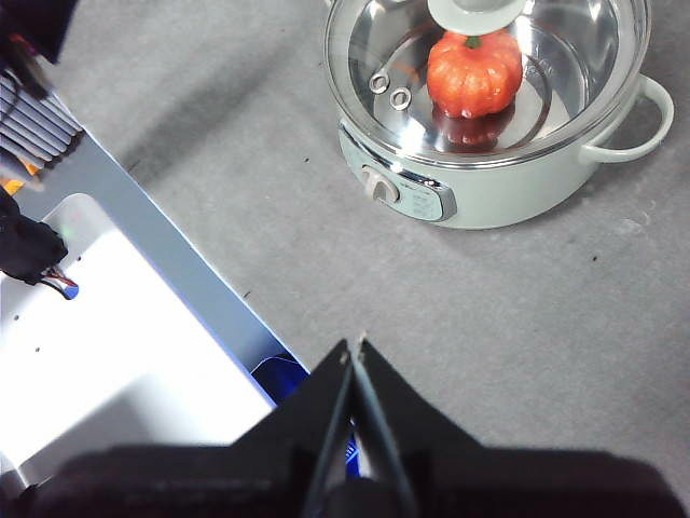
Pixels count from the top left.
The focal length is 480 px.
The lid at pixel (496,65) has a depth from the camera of 40.1 cm.
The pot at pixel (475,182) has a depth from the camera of 35.8 cm.
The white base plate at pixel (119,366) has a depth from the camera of 50.3 cm.
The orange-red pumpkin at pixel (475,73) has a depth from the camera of 40.3 cm.
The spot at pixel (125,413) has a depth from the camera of 48.6 cm.
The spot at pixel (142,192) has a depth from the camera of 56.8 cm.
